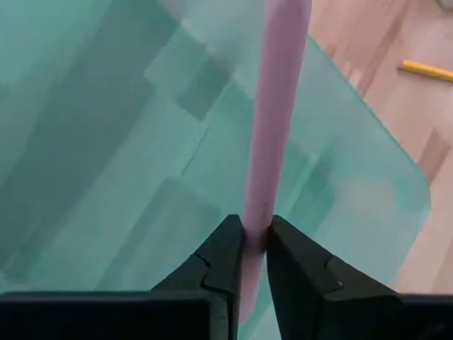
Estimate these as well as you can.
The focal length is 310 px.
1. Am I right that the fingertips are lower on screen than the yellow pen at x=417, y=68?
yes
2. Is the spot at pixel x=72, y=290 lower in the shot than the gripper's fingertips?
yes
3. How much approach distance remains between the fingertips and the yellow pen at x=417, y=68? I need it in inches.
7.4
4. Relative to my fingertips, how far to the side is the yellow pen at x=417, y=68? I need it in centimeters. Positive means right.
15.2
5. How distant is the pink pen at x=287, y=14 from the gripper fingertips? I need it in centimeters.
6.8
